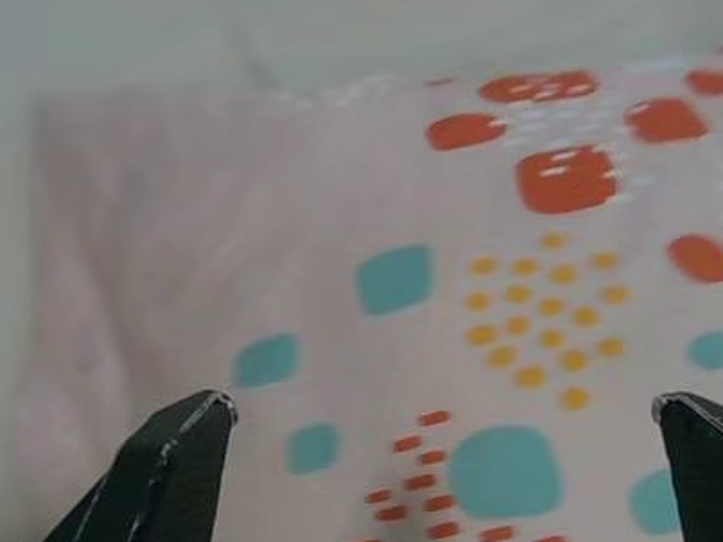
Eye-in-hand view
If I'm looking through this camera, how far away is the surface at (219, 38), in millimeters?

470 millimeters.

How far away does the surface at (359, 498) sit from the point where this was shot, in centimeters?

22 centimeters.

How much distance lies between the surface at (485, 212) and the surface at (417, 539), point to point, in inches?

5 inches.

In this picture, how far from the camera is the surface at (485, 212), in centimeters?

26 centimeters.

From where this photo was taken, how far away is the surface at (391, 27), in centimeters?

50 centimeters.

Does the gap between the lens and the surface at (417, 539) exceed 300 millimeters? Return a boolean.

False

